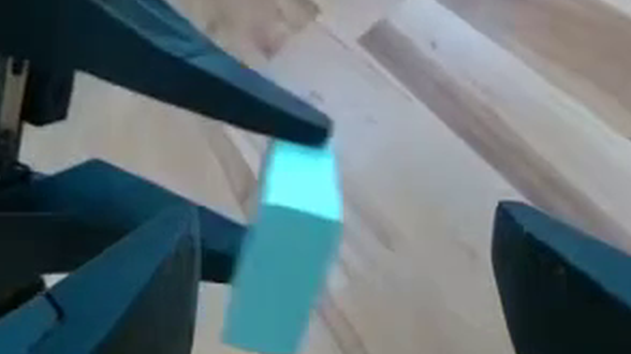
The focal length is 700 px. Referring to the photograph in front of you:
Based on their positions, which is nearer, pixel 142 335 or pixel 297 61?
pixel 142 335

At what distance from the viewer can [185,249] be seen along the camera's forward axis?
9.4 centimetres

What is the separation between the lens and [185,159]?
40.4 centimetres

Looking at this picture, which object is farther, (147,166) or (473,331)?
(147,166)

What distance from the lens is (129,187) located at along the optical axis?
0.580ft

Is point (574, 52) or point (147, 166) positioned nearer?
point (574, 52)

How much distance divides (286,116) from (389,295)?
0.160 meters

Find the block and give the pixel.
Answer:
[286, 247]

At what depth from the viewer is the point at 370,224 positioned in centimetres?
31.6

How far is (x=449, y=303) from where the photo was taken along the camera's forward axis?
0.280 meters

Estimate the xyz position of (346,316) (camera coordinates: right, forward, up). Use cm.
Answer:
(1.3, 30.1, -5.8)

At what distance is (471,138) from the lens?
312 mm

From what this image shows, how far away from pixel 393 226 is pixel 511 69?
0.090 m

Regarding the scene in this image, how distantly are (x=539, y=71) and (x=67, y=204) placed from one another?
22.2 centimetres

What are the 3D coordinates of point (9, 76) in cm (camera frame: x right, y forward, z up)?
(-7.5, 16.6, 2.5)

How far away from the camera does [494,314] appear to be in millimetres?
270

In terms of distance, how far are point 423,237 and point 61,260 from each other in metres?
0.173

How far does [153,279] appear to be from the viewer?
80 millimetres
